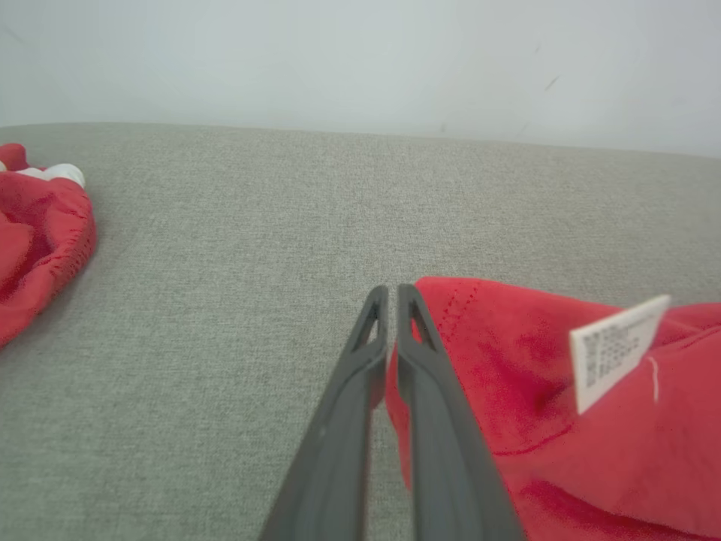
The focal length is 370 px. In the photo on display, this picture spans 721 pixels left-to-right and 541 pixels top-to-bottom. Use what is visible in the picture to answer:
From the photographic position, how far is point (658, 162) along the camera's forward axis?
12.51 inches

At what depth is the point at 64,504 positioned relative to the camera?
131mm

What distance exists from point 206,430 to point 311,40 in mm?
400

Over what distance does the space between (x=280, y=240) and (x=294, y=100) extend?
30.0 cm

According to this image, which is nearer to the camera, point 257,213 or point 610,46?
point 257,213

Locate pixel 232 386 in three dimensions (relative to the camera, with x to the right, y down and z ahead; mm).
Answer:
(-55, 50, 159)

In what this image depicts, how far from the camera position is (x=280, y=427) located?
0.149 metres

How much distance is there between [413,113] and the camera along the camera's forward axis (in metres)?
0.458

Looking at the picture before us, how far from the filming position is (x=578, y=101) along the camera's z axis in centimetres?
43.7

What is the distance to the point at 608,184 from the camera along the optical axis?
0.930ft

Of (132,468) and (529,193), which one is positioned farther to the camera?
(529,193)

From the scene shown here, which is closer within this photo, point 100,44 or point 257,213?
point 257,213

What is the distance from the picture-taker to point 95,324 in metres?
0.177

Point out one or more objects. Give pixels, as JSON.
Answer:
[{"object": "garment", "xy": [657, 436]}]

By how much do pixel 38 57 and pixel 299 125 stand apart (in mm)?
289

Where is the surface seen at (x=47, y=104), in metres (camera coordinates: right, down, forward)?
(-0.374, -0.199, 0.453)

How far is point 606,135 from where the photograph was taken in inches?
18.53

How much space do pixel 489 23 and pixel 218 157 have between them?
1.043 ft
